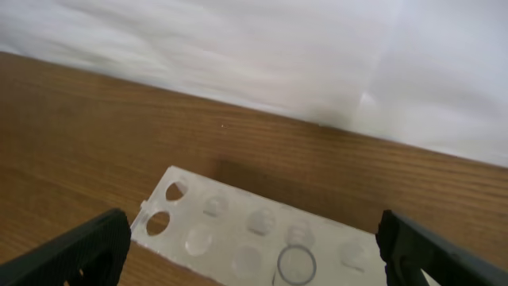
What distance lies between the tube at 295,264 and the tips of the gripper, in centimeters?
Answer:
It's 6.6 centimeters.
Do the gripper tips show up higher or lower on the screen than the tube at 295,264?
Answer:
In the camera image, the gripper tips appear higher than the tube at 295,264.
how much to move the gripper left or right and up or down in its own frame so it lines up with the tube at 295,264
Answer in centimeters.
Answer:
Move 2.4 centimeters right and 5.6 centimeters down.
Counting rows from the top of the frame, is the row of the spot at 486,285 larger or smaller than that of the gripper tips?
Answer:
The row number is larger for the spot at 486,285.
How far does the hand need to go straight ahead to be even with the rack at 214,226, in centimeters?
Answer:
4.5 centimeters.
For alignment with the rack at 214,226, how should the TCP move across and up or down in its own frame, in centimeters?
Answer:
Go 2.5 centimeters left and 4.8 centimeters down.
